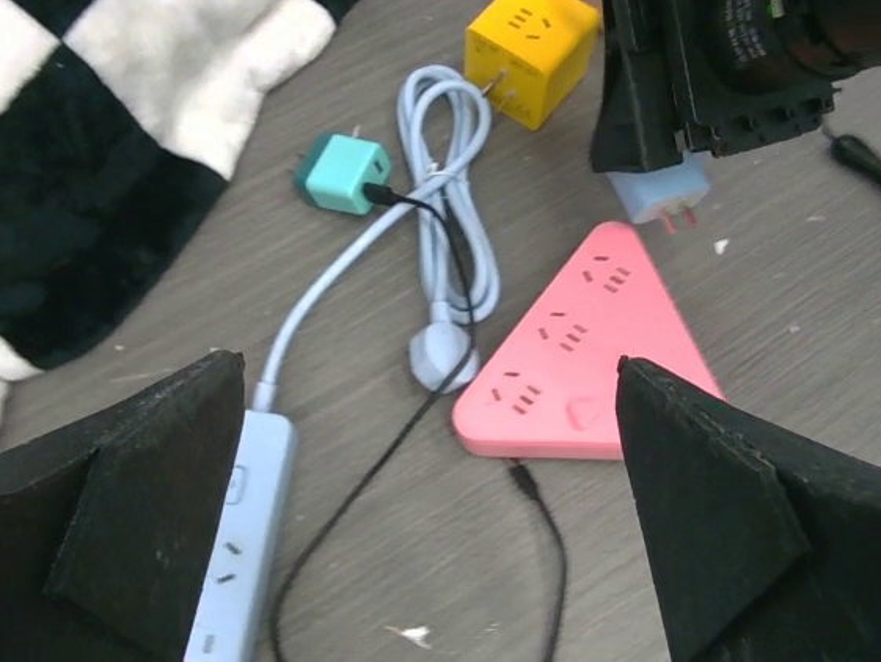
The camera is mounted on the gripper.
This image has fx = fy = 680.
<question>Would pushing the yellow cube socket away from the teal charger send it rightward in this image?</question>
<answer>yes</answer>
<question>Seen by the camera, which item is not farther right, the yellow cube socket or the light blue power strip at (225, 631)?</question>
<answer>the light blue power strip</answer>
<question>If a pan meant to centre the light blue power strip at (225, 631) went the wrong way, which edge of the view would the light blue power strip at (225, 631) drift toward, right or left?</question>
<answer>left</answer>
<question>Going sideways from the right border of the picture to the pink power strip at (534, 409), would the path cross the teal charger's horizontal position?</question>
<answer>no</answer>
